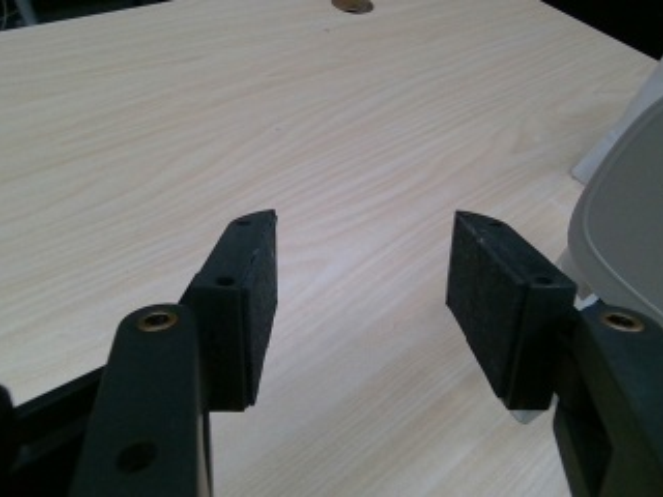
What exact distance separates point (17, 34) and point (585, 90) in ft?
1.769

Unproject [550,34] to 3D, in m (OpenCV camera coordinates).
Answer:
(0.259, -0.254, 0.527)

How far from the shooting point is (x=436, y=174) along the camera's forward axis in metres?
0.343

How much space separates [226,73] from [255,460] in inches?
12.62

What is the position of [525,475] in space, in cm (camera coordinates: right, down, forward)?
(9.3, 10.9, 21.4)

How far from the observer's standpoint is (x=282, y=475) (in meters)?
0.203

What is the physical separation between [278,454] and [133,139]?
245mm

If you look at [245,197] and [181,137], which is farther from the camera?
[181,137]

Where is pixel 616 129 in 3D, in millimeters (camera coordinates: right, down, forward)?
(215, -90, 335)

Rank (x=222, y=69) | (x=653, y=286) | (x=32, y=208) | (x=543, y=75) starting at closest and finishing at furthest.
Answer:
1. (x=653, y=286)
2. (x=32, y=208)
3. (x=222, y=69)
4. (x=543, y=75)

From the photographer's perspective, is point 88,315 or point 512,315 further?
point 88,315

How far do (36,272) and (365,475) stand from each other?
0.209 meters

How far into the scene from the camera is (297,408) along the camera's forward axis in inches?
8.74

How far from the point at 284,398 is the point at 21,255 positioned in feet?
0.569

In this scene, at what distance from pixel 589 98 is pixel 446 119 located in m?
0.170

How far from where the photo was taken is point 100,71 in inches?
14.84

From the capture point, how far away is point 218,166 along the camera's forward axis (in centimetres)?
32.2

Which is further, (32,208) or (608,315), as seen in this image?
(32,208)

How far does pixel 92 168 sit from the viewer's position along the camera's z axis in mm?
307

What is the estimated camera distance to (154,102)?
1.180 ft

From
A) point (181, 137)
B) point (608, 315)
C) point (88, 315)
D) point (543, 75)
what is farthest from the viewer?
point (543, 75)

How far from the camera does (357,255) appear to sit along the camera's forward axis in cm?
28.6

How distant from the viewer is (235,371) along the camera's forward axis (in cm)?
8.4
